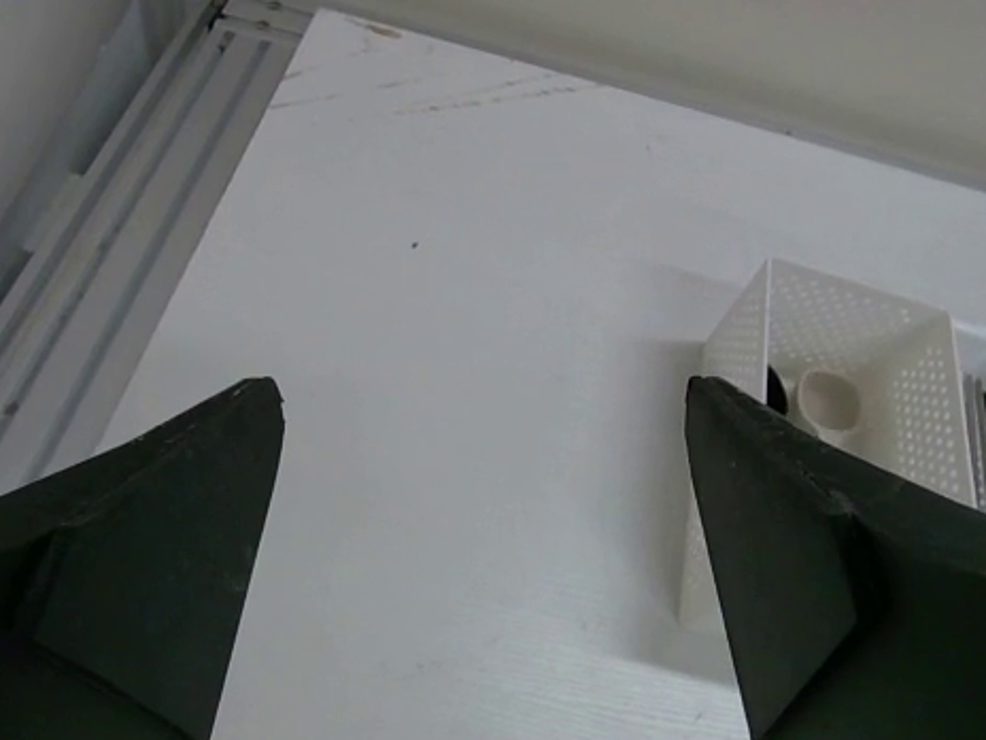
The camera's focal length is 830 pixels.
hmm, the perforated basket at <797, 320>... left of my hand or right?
Confirmed: right.
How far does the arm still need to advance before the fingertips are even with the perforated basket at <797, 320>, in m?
That'd be 0.24 m.
